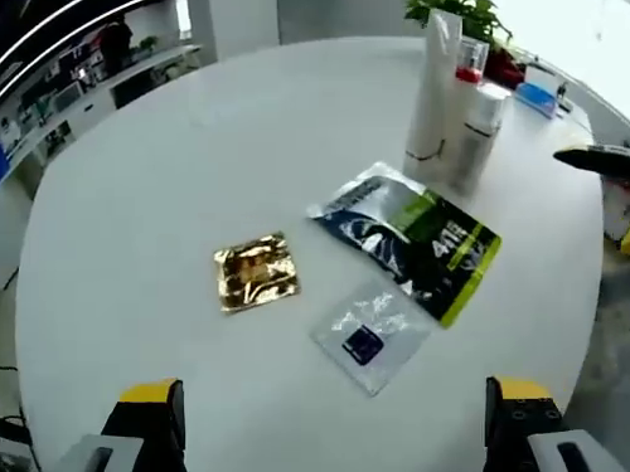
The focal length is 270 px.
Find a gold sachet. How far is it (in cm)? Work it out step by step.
Position in the image: (258, 273)
Endpoints: (218, 283), (293, 261)
Size in pixels = √((293 − 218)² + (283 − 261)²) = 78 px
Actual size ≈ 6.5 cm
Depth = focal length × actual size / size in pixels = 270 × 6.5 / 78 = 22.5 cm
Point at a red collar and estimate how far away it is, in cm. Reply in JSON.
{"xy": [469, 74], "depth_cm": 18.2}
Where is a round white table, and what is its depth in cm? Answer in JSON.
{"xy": [150, 198], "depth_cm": 27.0}
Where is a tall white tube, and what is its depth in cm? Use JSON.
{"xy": [429, 93], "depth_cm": 18.1}
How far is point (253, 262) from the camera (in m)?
0.21
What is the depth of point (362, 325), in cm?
18.5
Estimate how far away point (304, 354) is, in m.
0.17
